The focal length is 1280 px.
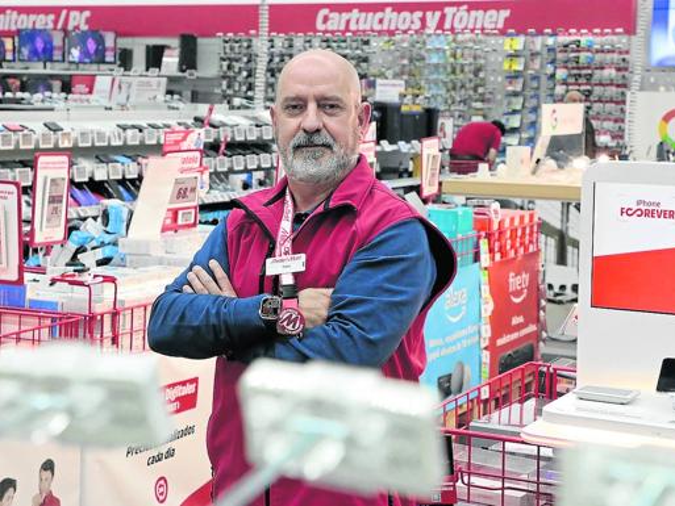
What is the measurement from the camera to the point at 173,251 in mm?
4475

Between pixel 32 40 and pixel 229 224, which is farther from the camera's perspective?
pixel 32 40

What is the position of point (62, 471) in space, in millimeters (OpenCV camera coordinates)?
(-713, 567, 3317)

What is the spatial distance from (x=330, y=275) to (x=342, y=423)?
5.04 ft

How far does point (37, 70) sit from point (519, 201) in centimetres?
866

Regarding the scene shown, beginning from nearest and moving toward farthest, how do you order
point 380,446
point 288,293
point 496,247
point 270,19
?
point 380,446 < point 288,293 < point 496,247 < point 270,19

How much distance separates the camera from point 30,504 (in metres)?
3.19

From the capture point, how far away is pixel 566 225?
6973 mm

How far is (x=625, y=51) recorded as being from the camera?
1310 cm

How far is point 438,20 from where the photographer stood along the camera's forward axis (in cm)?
1312

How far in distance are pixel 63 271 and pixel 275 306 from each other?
172cm

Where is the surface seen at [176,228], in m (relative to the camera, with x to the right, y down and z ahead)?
(-0.62, -0.10, 4.92)

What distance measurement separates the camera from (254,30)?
1451 cm

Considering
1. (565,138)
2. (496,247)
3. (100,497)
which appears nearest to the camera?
(100,497)

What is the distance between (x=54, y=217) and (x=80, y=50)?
11994 mm

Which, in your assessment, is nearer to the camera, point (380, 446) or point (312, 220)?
point (380, 446)

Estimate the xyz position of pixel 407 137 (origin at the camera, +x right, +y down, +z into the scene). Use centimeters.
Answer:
(55, -92, 1015)

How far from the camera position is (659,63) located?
11.6 metres

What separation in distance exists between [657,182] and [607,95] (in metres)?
10.8

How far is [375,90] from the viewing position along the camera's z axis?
12.9 meters

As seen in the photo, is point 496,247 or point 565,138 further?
point 565,138

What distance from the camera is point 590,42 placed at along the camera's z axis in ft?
43.8

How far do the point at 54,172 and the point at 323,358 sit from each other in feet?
8.45
